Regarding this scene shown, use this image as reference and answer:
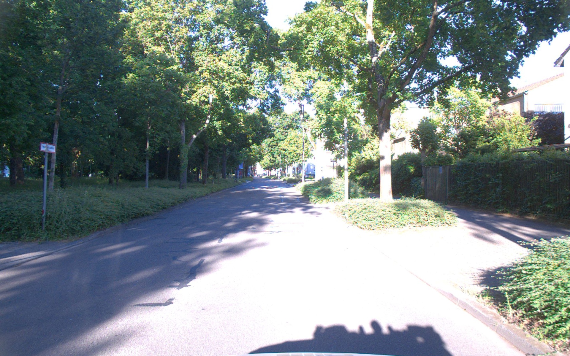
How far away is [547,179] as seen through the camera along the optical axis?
13858mm

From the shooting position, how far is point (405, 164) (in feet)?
89.1

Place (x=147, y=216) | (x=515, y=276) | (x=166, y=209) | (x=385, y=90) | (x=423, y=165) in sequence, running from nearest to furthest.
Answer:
1. (x=515, y=276)
2. (x=385, y=90)
3. (x=147, y=216)
4. (x=166, y=209)
5. (x=423, y=165)

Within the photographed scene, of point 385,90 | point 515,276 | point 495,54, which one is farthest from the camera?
point 385,90

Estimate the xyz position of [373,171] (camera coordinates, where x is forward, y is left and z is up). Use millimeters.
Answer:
(35256, -6143, 255)

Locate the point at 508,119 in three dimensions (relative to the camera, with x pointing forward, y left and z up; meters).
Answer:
(27.29, -12.46, 3.03)

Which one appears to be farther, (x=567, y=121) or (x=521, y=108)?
(x=521, y=108)

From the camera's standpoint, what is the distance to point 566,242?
509 cm

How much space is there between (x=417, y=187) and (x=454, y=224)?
1275 centimetres

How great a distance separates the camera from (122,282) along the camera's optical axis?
7.11 metres

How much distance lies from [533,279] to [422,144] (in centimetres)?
2097

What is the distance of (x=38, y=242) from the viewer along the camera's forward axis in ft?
36.7

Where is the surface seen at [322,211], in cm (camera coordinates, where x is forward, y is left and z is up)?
(2069, -143, -151)

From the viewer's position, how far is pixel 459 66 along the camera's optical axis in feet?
51.8

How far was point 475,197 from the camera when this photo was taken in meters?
18.7

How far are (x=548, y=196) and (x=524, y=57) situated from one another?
467 centimetres

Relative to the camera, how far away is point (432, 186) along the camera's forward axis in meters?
23.9

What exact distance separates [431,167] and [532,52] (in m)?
13.3

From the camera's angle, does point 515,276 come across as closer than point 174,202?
Yes

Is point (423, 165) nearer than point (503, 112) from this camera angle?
Yes

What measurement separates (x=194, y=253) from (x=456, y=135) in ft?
69.8

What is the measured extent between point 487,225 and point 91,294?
1047cm

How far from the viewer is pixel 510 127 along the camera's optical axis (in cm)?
2557
